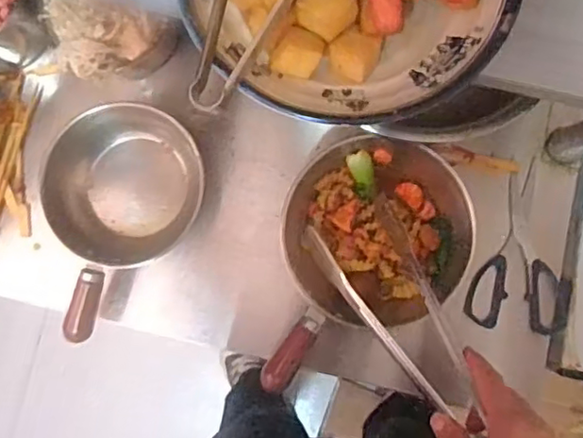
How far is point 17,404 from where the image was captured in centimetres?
147.9

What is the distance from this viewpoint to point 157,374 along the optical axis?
1.474 m

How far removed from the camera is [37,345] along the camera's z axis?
58.06 inches

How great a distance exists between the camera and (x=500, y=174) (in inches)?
25.99

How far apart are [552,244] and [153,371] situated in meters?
1.053

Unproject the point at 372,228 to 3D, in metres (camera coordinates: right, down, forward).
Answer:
(0.086, 0.007, 0.648)

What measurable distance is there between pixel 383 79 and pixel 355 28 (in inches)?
1.49

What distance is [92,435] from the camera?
1488 millimetres

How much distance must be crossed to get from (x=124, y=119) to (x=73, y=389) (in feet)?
3.369

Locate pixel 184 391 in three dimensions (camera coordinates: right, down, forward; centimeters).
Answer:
(-23.5, 37.6, 146.8)

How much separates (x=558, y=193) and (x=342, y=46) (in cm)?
38.1

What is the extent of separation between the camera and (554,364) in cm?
74.3

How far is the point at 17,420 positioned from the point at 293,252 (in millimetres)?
1113

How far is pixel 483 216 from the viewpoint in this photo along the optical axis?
661 millimetres

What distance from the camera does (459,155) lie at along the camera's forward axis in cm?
66.8

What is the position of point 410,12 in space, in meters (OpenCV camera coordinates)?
(0.083, -0.143, 0.410)

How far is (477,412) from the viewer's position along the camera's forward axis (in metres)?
0.504

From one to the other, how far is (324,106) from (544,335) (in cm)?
43.4
